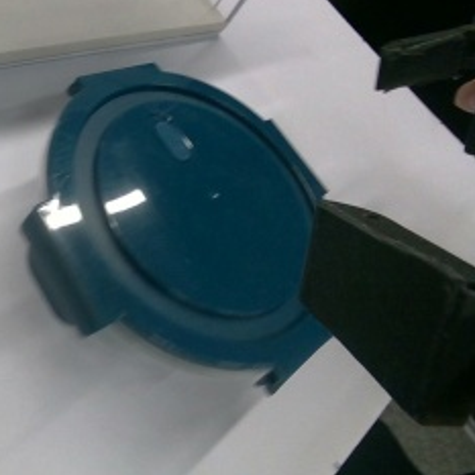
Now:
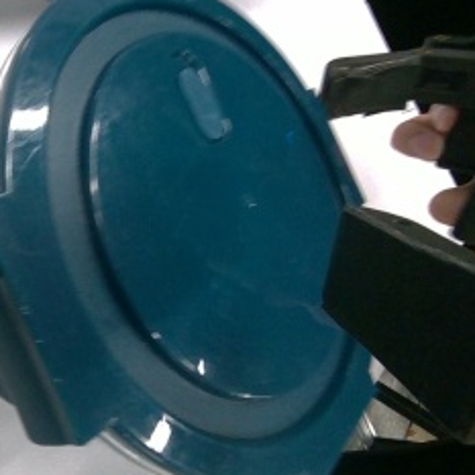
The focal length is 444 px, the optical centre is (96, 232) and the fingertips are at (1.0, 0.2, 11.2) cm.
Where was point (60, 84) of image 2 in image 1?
[78, 143]
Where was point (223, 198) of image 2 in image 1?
[192, 194]
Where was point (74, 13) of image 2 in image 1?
[83, 104]
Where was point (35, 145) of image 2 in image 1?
[66, 175]
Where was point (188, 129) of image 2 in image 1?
[164, 157]
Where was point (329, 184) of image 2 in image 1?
[288, 179]
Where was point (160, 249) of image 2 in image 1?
[152, 230]
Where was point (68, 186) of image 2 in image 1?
[87, 196]
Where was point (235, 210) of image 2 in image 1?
[202, 201]
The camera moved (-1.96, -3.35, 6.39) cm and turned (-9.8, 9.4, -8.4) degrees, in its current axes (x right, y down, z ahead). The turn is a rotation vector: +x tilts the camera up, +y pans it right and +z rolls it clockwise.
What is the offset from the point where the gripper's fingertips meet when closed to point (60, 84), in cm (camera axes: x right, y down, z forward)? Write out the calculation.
Match in image 1: (78, 143)
Lens distortion: small
Without the rotation = (78, 143) rotated by (9.8, -9.4, 8.4) degrees = (21, 51)
Parallax in x = 21 - 60 = -39 px
Pixels from centre = 21 - 96 = -75 px
Depth = (focal length × move right - pixels from centre × move ahead) / parallax = (444 × (-1.96) - (-75) × 6.39) / (-39) = (-870.24 - (-479.25)) / (-39) = -390.99 / (-39) = 10.0 cm
Right of the camera = (x - centre x) × depth / focal length = (60 - 96) × 10.0 / 444 = -0.8 cm
Down from the camera = (y - centre y) × depth / focal length = (84 - 232) × 10.0 / 444 = -3.3 cm
From the fingertips = (right, down, depth) - fingertips = (-0.8, -3.3, 10.0) - (1.0, 0.2, 11.2) = (-1.8, -3.5, -1.2) cm
Between the fingers? no
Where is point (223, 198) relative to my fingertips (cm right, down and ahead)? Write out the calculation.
Match in image 1: (192, 194)
Lens distortion: small
Without the rotation = (192, 194) rotated by (9.8, -9.4, 8.4) degrees = (129, 127)
Parallax in x = 129 - 223 = -94 px
Pixels from centre = 129 - 96 = 33 px
Depth = (focal length × move right - pixels from centre × move ahead) / parallax = (444 × (-1.96) - 33 × 6.39) / (-94) = (-870.24 - 210.87) / (-94) = -1081.11 / (-94) = 11.5 cm
Right of the camera = (x - centre x) × depth / focal length = (223 - 96) × 11.5 / 444 = 3.3 cm
Down from the camera = (y - centre y) × depth / focal length = (198 - 232) × 11.5 / 444 = -0.9 cm
From the fingertips = (right, down, depth) - fingertips = (3.3, -0.9, 11.5) - (1.0, 0.2, 11.2) = (2.3, -1.1, 0.3) cm
Between the fingers? maybe
